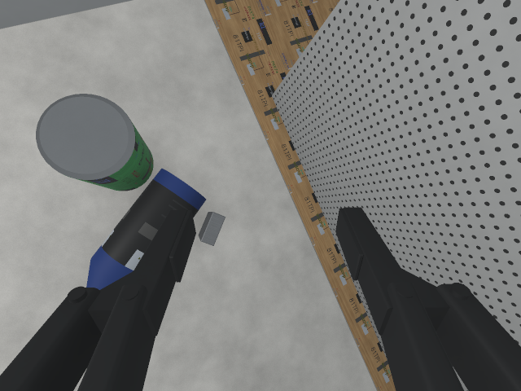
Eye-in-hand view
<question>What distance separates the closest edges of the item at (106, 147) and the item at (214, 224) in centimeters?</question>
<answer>approx. 8.1 cm</answer>
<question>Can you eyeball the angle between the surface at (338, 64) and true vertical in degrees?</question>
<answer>approx. 0°</answer>
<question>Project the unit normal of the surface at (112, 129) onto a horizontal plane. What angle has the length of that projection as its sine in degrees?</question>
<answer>approx. 0°</answer>
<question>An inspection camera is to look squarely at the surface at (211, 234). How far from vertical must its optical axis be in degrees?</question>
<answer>approx. 0°</answer>
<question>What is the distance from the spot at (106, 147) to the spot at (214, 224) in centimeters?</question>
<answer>approx. 11.7 cm</answer>
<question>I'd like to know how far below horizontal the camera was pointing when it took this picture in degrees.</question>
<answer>approx. 74°</answer>
